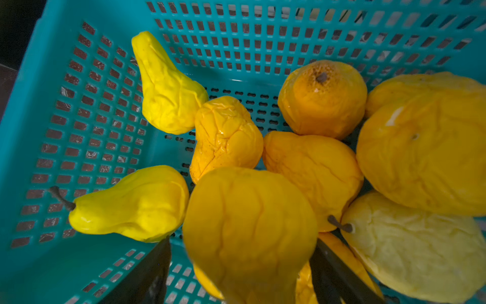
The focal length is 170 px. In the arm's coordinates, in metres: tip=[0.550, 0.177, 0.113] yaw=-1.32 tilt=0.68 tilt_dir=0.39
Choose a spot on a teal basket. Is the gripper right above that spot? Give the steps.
Teal basket: at (78, 137)
Where the gripper would land: (239, 247)
Gap right in the image ≈ -0.146 m
Gap up in the image ≈ 0.069 m
Image right, in the arm's axes = (cos(yaw), sin(yaw)) = (cos(-1.32), sin(-1.32)) = (0.248, -0.969)
Image up, in the arm's axes = (-sin(yaw), cos(yaw)) = (0.969, 0.248)
Move = gap right × image right + gap up × image up = -0.146 × (0.248, -0.969) + 0.069 × (0.969, 0.248) = (0.031, 0.159) m
New position = tip + move = (0.550, 0.177) + (0.031, 0.159) = (0.581, 0.336) m
Length of the move = √(0.031² + 0.159²) = 0.162 m
Lined up (within 0.02 m)? 0.162 ≥ 0.02, so no
